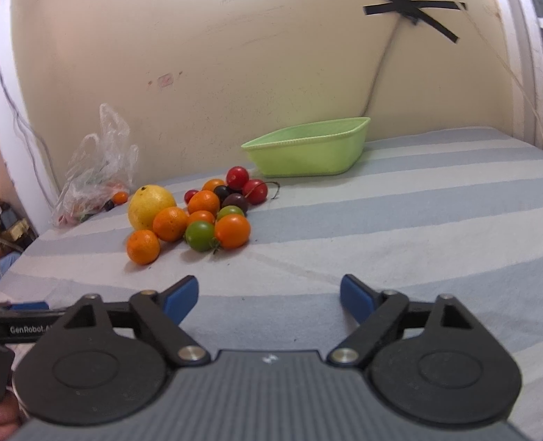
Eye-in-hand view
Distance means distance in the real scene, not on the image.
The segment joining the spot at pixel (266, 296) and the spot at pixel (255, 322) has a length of 2.3 cm.
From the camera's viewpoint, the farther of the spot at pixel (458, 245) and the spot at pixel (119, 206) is the spot at pixel (119, 206).
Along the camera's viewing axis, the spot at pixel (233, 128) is 47.9 cm out.
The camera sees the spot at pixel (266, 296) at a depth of 16.8 cm.
